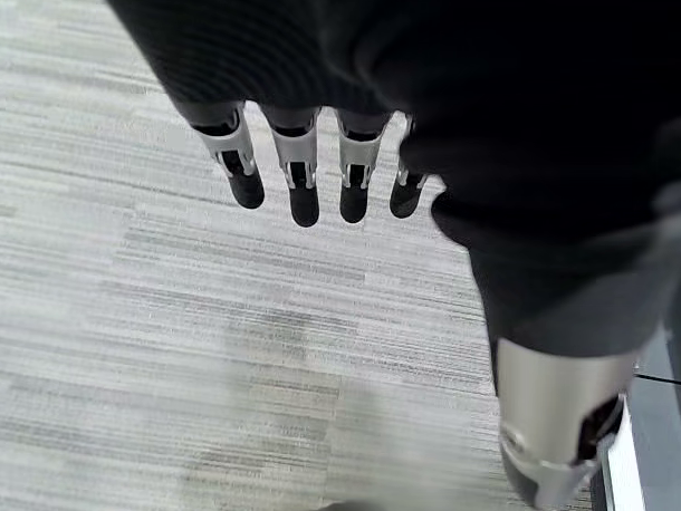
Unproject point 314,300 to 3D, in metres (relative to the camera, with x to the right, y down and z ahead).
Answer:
(-0.040, 0.071, 0.541)

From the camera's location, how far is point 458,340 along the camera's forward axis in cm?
54.2

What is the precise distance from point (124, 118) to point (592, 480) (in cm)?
90.5

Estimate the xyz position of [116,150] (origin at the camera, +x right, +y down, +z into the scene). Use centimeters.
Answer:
(-37.3, -17.5, 61.3)

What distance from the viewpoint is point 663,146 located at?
0.048 metres

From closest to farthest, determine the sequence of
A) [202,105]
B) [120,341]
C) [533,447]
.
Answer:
[533,447], [202,105], [120,341]

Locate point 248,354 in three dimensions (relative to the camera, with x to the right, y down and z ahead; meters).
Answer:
(-0.132, 0.143, 0.502)

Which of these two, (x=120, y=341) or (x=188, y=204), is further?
(x=188, y=204)

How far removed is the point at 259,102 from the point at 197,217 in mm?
532

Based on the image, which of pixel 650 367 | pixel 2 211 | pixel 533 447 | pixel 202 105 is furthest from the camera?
pixel 2 211

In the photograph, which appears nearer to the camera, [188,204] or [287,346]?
[287,346]

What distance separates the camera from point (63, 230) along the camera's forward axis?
21.64 inches

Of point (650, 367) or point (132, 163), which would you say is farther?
point (132, 163)

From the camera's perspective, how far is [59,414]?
45.2 cm

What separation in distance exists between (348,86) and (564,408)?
0.078m

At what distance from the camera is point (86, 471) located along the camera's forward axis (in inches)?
16.93

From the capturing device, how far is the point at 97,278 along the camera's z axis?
0.526m

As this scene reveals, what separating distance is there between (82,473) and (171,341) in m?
0.181

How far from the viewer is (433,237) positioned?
0.607m

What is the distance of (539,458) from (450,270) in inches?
21.14

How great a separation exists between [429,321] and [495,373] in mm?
495

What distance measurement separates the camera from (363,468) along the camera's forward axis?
46.3 centimetres

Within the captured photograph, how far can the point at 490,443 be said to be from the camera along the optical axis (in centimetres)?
48.9
